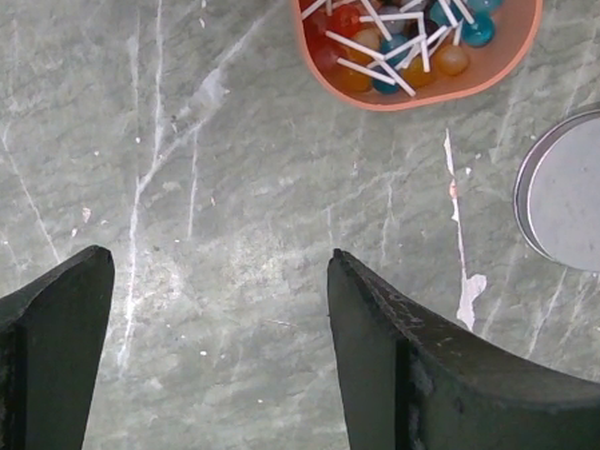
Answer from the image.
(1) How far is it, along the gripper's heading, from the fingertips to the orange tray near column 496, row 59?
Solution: About 0.128 metres
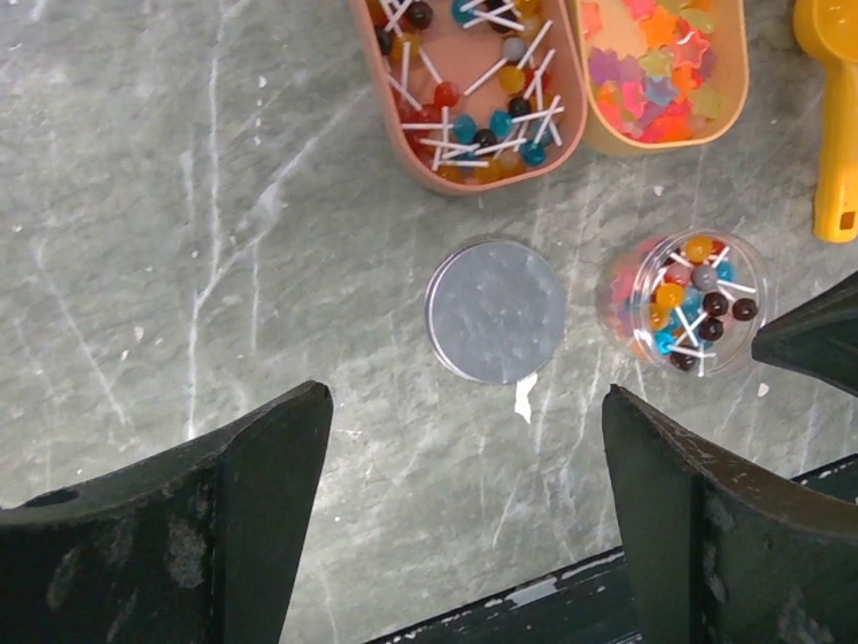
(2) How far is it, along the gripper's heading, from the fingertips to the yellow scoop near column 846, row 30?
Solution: About 0.279 metres
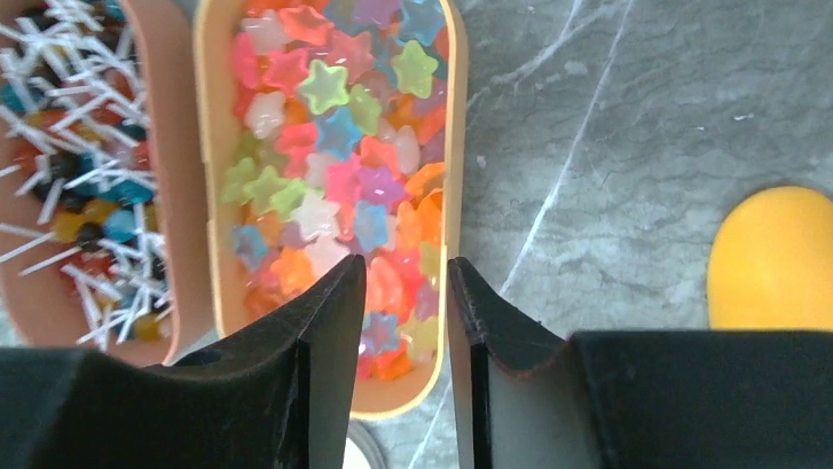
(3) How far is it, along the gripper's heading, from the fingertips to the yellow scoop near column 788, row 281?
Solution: About 0.015 metres
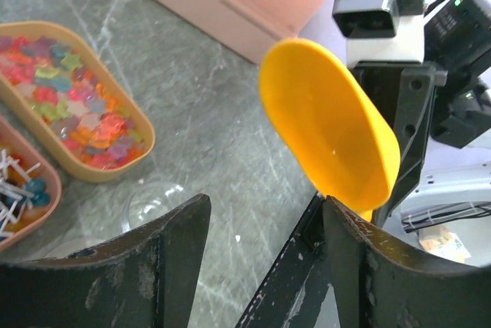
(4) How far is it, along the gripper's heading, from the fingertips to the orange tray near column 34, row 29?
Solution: About 0.243 metres
